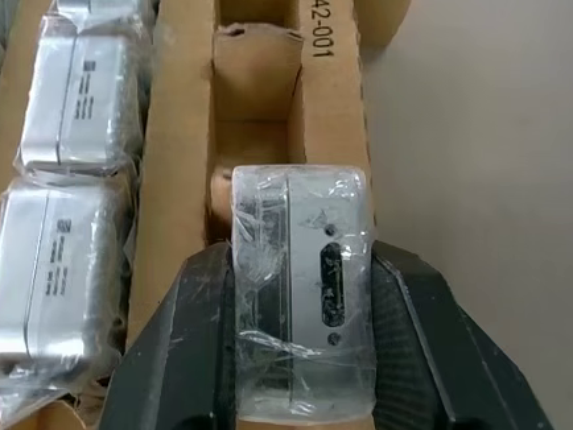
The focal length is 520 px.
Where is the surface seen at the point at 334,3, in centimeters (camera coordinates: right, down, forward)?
(1.5, -6.6, 16.5)

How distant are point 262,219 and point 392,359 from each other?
32 mm

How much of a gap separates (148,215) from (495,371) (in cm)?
9.5

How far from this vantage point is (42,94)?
12.9 centimetres

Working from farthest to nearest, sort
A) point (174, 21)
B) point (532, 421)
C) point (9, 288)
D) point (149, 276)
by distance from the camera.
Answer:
point (174, 21)
point (149, 276)
point (9, 288)
point (532, 421)

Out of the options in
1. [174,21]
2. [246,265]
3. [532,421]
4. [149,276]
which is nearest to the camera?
[532,421]

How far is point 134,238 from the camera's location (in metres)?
0.13

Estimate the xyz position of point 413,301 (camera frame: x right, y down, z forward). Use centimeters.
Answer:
(1.8, 1.2, 7.3)

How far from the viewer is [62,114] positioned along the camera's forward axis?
12.7 cm

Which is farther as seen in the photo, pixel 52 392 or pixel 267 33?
pixel 267 33

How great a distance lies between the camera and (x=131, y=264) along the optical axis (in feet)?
0.42

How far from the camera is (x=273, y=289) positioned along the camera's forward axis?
85mm

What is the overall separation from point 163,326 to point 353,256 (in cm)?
3.4

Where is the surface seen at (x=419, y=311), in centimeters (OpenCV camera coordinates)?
(1.8, 1.3, 7.2)

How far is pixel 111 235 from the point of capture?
0.12 meters

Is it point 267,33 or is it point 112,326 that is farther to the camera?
point 267,33

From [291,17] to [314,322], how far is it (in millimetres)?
129

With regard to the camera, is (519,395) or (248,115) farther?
(248,115)

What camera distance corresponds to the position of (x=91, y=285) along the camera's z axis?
110mm

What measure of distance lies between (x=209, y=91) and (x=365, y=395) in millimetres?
100

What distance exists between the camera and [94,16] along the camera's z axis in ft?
0.46

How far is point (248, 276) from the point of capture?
8.6 centimetres

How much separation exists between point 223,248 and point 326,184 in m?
0.02
